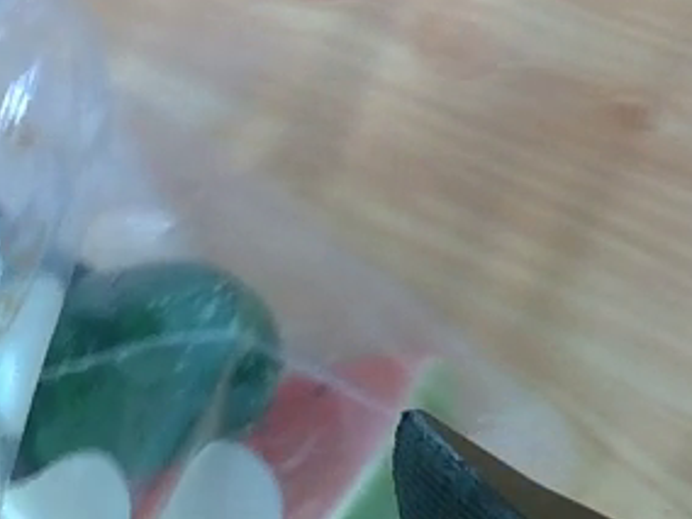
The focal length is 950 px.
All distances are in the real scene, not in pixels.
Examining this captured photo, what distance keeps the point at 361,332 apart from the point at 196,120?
8.0 cm

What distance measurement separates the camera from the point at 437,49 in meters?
0.240

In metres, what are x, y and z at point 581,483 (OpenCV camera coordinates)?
(0.051, 0.049, 0.215)

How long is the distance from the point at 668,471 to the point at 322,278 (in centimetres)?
9.3

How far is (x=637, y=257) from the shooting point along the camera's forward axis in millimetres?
215

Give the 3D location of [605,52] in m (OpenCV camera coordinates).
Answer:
(0.056, -0.045, 0.222)

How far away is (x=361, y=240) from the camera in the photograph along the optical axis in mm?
244

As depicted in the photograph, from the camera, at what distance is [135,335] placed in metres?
0.165

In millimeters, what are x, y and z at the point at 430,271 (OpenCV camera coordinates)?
(19, 3, 235)

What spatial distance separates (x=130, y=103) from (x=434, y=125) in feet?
0.322

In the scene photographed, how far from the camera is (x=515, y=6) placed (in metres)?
0.232

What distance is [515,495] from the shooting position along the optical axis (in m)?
0.110

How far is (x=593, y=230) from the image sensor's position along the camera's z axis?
219 mm

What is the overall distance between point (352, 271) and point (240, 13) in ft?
0.268

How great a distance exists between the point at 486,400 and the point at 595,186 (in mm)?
54

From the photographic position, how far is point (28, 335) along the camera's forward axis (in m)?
0.152

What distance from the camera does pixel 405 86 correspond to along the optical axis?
242mm
